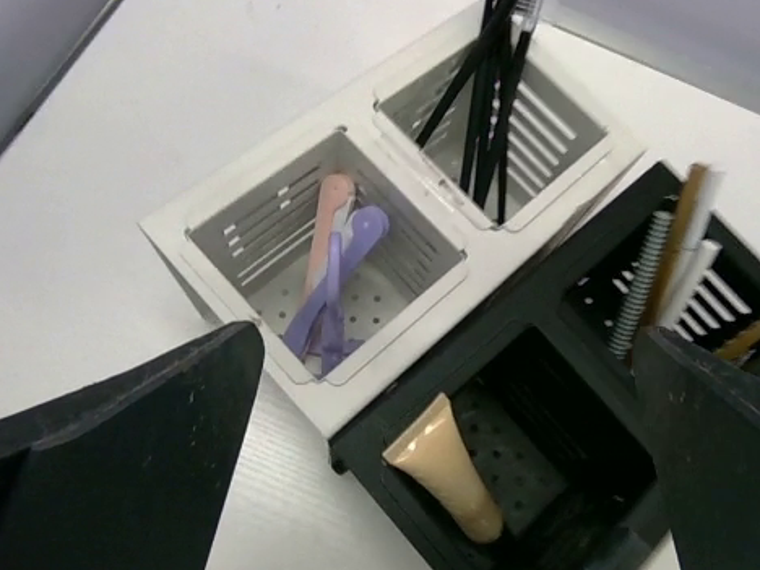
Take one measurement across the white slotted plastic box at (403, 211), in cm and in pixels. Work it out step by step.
True size ≈ 10.4 cm
Endpoints: (313, 109), (482, 300)
Size in the image = √((482 - 313)² + (300 - 109)²) = 255 px
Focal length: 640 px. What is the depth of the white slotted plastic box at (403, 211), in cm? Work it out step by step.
Depth = focal length · true size / size in the image = 640 · 10.4 / 255 = 26.1 cm
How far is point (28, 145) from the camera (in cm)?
36.6
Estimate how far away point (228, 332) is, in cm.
13.5
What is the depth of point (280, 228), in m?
0.29
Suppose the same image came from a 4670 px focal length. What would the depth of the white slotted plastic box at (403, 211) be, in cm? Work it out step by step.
Depth = focal length · true size / size in the image = 4670 · 10.4 / 255 = 190.5 cm
